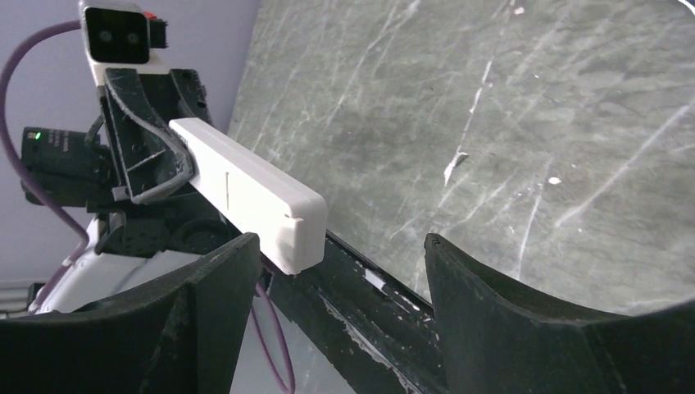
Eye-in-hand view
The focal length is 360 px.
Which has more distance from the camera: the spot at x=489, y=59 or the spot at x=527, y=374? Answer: spot at x=489, y=59
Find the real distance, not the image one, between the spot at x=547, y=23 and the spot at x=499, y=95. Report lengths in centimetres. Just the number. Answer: 6
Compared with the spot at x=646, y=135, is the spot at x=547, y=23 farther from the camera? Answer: yes
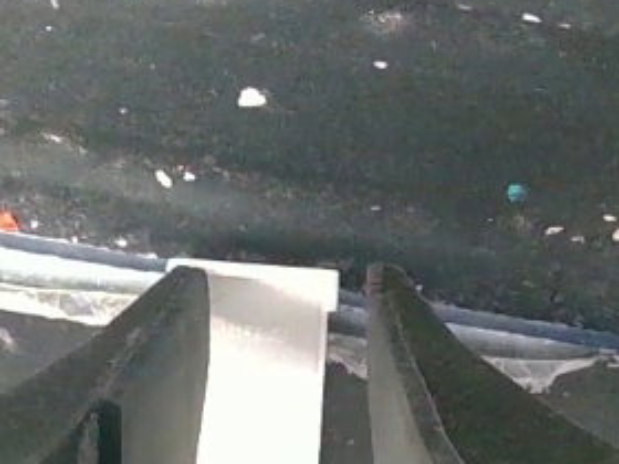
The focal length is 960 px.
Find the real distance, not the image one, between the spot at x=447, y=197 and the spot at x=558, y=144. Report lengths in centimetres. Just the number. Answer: 2
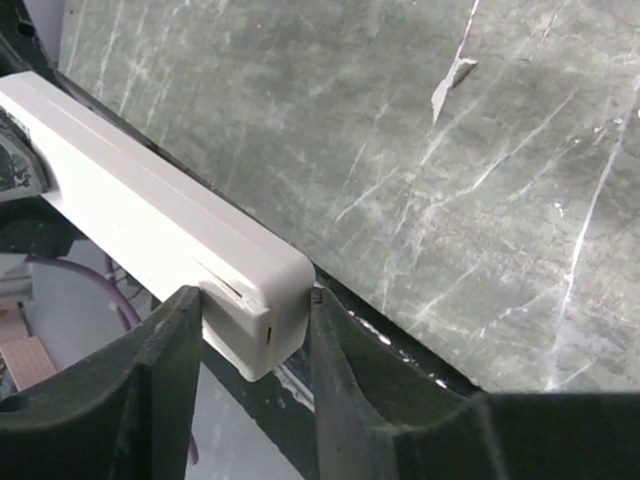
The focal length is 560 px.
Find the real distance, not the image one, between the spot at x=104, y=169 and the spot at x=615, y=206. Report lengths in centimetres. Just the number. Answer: 18
